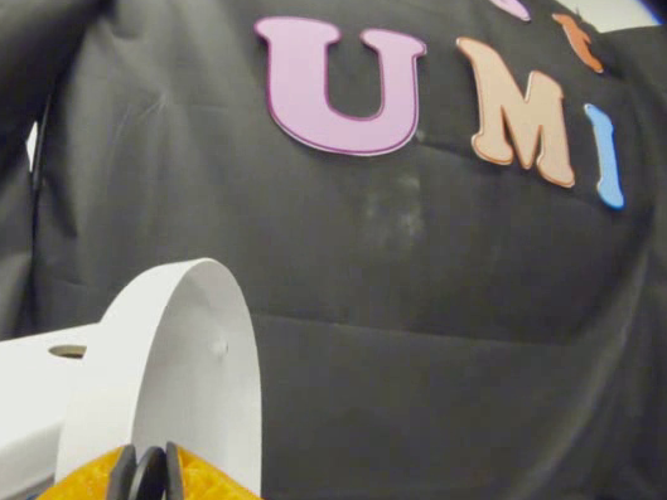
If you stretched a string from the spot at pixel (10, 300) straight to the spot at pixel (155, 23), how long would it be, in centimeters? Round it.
~62 centimeters
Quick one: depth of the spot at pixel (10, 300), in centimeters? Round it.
About 41 centimeters from the camera.
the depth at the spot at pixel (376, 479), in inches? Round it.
It's roughly 26 inches from the lens.
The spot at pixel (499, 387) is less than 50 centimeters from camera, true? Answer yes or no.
No
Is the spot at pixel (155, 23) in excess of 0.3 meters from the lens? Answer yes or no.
Yes
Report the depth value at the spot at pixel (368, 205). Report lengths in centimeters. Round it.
The depth is 68 centimeters.
